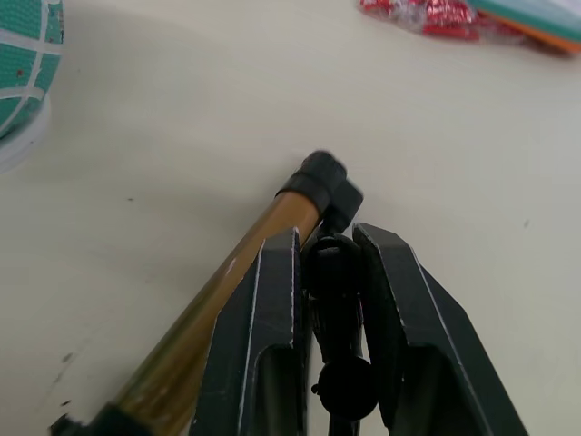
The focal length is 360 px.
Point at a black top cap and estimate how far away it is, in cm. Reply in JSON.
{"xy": [320, 176], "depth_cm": 16.4}
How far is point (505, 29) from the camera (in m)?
0.33
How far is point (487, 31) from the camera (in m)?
0.33
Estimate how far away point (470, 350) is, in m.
0.06
